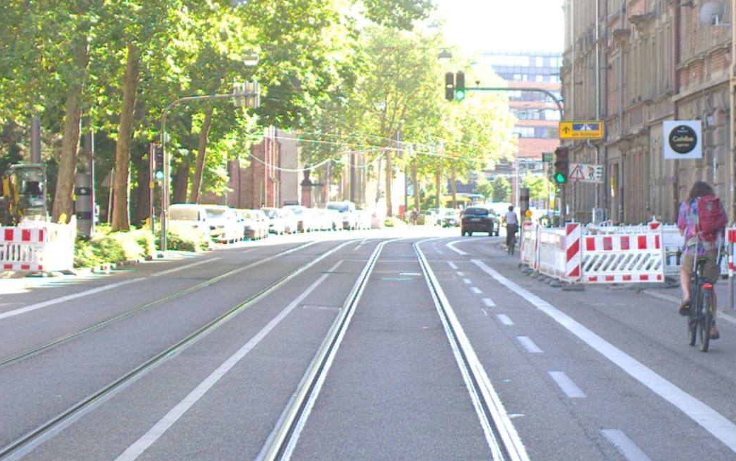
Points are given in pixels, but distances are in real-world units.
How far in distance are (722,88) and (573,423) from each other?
41453mm

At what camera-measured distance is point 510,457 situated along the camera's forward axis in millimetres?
15015

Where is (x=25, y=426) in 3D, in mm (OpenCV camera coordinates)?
(-2350, 1334, 16675)

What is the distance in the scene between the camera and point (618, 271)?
149 ft

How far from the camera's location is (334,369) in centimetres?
2281

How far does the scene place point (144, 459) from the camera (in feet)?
47.5

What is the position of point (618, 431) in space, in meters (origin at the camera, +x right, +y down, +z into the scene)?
(1.72, 1.37, 16.67)

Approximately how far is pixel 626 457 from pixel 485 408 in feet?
12.1

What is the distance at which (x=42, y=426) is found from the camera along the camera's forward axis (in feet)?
54.8

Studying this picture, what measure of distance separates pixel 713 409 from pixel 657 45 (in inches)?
2318

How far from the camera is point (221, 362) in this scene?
23.3 metres

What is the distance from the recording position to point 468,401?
63.2ft

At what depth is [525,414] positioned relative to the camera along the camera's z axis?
711 inches

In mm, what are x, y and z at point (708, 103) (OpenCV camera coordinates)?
(8649, -3203, 61582)

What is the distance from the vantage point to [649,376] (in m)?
22.0
